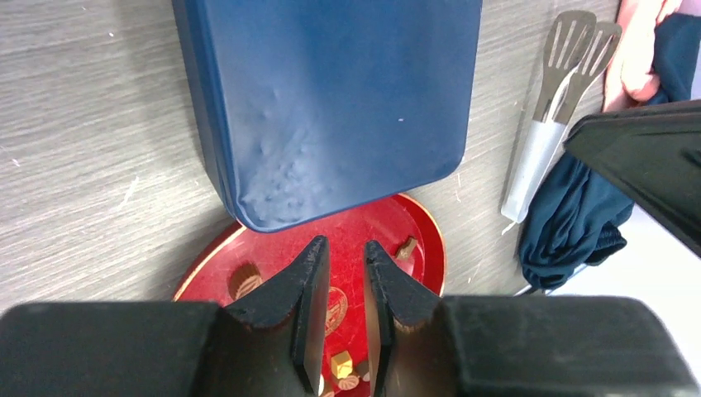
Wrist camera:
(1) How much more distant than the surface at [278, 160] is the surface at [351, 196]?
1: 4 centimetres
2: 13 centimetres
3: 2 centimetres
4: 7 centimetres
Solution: 1
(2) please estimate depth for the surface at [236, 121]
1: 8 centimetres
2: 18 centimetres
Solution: 2
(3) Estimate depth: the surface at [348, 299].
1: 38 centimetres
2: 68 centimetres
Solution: 1
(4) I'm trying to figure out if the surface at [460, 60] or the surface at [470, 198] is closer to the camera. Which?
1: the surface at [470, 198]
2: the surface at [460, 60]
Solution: 2
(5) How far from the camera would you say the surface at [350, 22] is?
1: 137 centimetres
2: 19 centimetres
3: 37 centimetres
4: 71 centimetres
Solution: 2
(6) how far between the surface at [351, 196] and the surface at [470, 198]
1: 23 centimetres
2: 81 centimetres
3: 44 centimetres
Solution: 1
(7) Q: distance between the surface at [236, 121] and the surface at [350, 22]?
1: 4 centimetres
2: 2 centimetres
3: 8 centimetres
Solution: 3
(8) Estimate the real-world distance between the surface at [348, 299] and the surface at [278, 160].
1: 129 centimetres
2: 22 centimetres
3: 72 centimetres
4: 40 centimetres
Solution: 2
